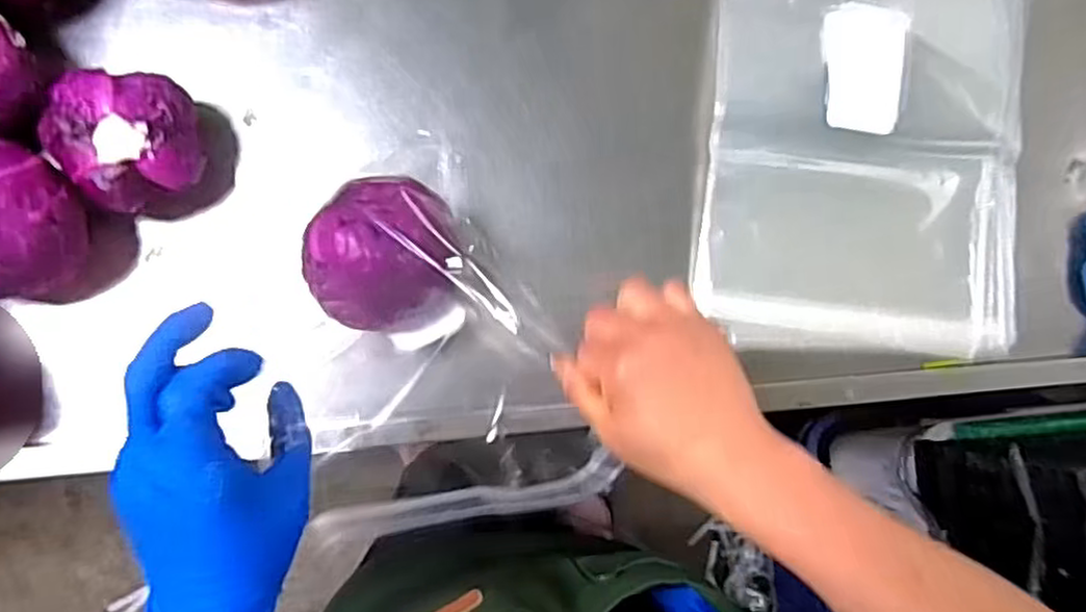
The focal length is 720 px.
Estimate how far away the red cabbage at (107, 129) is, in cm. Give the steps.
Endpoints: (39, 141), (204, 141)
Physical size ~ 12.4 cm
Size in pixels = 204 - 39 = 165 px
Distance = focal length * physical size / size in pixels = 720 * 12.4 / 165 = 54.1 cm
